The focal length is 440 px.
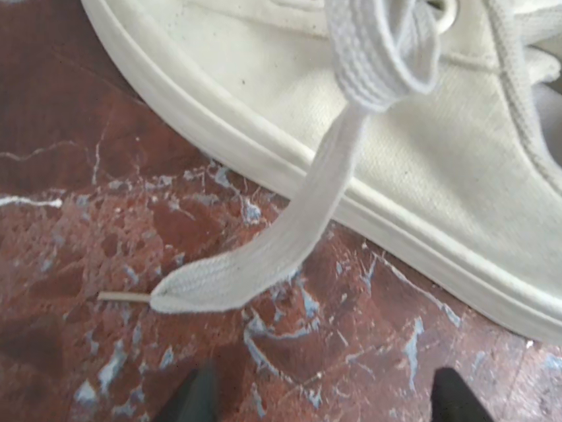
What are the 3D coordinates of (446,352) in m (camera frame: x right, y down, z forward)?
(0.060, 0.046, 0.163)

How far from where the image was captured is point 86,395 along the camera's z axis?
0.516 ft

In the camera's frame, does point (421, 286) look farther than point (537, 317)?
Yes

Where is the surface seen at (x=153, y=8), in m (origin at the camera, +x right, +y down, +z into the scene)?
(-0.039, -0.058, 0.134)

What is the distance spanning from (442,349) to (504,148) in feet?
0.298

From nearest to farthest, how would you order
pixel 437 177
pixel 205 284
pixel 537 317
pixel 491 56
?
pixel 491 56
pixel 437 177
pixel 537 317
pixel 205 284

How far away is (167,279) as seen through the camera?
159mm

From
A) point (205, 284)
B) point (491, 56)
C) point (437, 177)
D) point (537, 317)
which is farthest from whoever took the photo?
point (205, 284)

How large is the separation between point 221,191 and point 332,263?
47 millimetres

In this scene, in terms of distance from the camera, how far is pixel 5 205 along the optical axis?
165 mm

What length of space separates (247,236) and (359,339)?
0.052 m

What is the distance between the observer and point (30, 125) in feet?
0.558

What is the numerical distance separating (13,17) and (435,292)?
0.622ft

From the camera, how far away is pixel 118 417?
6.17 inches

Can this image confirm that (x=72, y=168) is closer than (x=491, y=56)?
No

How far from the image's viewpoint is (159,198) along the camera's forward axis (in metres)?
0.167

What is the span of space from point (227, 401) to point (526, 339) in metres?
0.108

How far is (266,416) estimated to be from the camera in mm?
158

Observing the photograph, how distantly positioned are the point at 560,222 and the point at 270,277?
0.082 metres

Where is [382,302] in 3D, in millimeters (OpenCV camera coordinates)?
(38, 30, 164)

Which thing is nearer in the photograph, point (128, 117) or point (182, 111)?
point (182, 111)

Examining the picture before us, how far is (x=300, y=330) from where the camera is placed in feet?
0.532

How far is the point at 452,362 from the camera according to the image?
162mm
